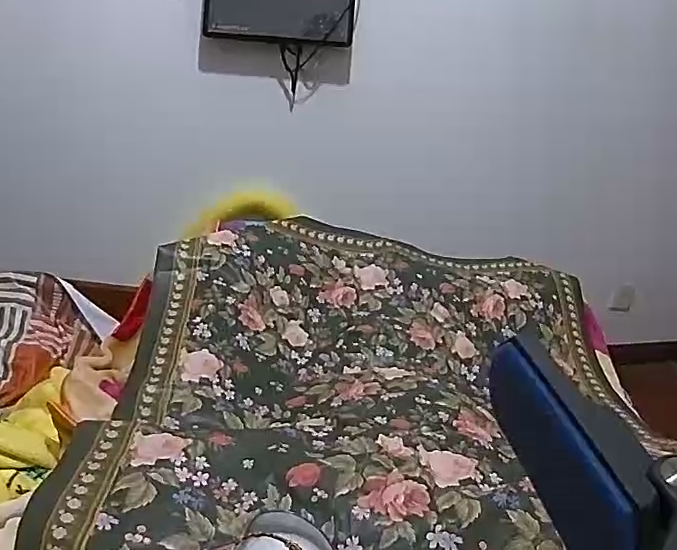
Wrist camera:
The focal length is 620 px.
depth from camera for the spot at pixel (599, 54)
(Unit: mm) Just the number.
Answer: 1651
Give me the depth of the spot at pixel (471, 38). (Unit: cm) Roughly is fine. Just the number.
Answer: 160
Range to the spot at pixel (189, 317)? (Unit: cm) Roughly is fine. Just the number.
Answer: 81
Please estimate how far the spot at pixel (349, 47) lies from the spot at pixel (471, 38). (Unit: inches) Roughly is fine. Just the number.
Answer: 14
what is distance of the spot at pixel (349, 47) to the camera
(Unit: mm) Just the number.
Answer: 1576
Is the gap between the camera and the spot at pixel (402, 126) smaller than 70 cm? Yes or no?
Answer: No.
